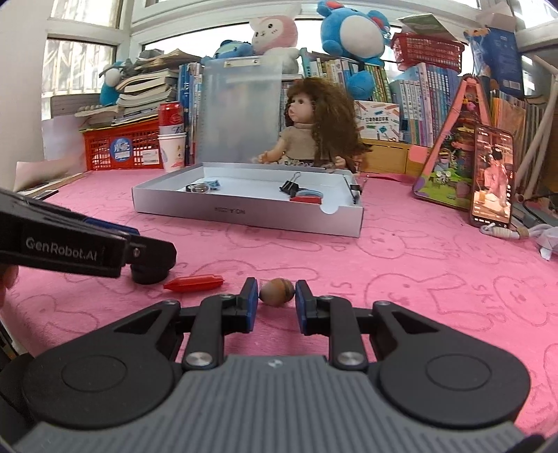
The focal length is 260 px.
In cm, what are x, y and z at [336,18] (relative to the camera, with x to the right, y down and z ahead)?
(16.2, -54.1, 52.4)

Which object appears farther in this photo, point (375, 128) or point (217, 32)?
point (217, 32)

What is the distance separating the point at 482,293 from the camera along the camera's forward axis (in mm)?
168

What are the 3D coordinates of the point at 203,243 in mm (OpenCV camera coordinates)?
(-72, 22, 253)

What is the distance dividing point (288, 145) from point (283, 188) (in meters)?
0.160

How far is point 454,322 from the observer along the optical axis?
0.143m

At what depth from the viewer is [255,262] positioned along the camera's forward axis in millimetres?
227

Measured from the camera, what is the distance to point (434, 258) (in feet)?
0.754

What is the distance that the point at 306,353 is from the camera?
0.133 metres

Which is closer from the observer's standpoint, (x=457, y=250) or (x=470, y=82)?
(x=457, y=250)

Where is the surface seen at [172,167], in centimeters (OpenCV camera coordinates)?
(-26.6, -13.9, 62.1)

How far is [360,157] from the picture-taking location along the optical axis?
541 mm

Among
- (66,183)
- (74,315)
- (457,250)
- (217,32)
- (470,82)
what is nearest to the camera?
(74,315)

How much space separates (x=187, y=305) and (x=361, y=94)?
59.8 centimetres

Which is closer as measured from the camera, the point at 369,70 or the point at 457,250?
the point at 457,250

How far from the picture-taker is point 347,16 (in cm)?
51.8

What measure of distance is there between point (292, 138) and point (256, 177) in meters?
0.124

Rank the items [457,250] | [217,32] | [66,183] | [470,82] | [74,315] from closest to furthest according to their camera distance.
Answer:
[74,315] → [457,250] → [470,82] → [66,183] → [217,32]

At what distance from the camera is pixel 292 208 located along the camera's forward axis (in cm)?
27.7

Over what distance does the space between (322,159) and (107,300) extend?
0.465 m

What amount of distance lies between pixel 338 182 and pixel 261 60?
0.399 m

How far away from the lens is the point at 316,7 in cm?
62.7

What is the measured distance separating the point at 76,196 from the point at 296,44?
702 mm
